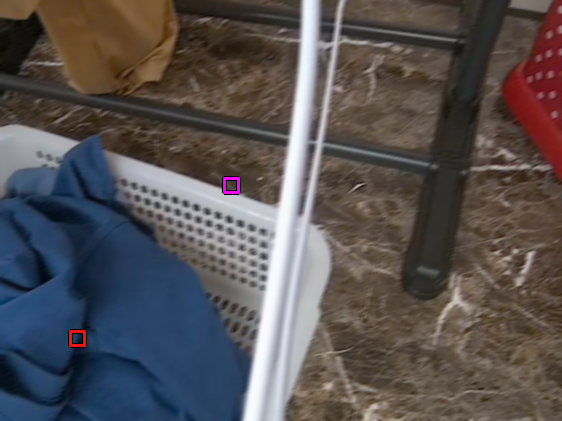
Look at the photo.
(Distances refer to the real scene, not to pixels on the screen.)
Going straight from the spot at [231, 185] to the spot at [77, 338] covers 25.7 cm.
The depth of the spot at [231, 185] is 54.9 cm.
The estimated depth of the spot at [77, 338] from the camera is 33.0 cm.
